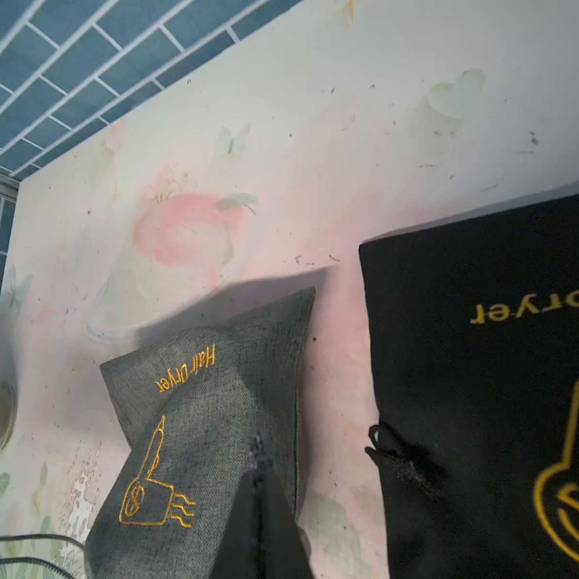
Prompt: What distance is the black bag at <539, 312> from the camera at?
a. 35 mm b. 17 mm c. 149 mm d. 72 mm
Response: c

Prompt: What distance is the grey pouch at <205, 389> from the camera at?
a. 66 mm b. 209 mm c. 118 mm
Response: b

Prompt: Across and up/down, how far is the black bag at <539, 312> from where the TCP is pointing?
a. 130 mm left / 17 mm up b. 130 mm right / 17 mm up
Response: b

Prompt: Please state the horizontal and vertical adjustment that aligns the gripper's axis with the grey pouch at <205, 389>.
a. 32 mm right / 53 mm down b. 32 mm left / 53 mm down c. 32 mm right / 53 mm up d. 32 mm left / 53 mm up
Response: b

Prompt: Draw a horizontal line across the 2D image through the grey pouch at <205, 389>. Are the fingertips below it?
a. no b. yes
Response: b

